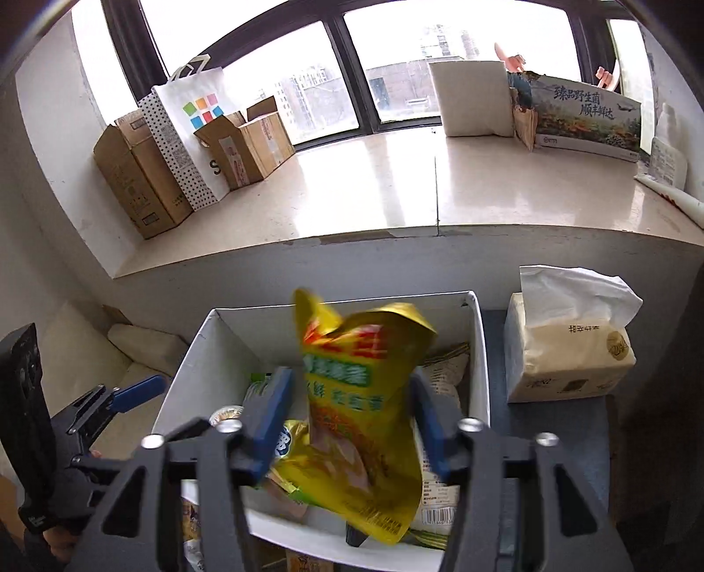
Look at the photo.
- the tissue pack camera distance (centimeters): 18.0
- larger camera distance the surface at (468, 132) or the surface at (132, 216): surface at (132, 216)
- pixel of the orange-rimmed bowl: No orange-rimmed bowl in this image.
